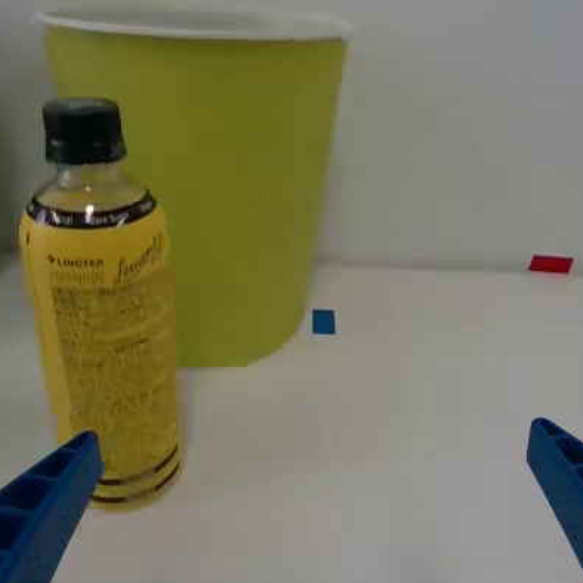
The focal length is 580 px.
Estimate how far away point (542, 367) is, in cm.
44.9
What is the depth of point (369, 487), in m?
0.333
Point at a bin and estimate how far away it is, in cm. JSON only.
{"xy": [207, 185], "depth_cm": 34.7}
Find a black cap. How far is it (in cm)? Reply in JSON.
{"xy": [80, 127], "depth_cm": 22.6}
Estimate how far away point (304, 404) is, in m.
0.394
